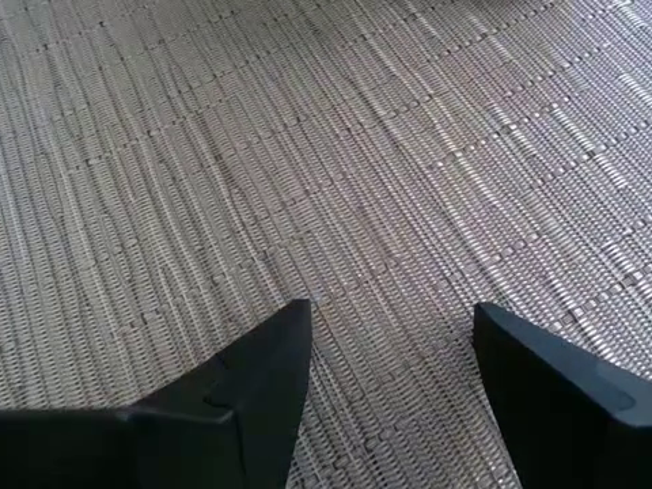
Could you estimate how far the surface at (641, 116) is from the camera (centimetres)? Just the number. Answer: 13.0
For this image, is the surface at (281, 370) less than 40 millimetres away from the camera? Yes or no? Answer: no
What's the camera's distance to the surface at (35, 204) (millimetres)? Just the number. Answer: 139
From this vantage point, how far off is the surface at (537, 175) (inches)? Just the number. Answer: 4.9
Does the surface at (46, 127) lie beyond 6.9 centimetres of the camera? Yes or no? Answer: yes
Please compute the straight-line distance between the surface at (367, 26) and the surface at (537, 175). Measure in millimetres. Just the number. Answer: 79
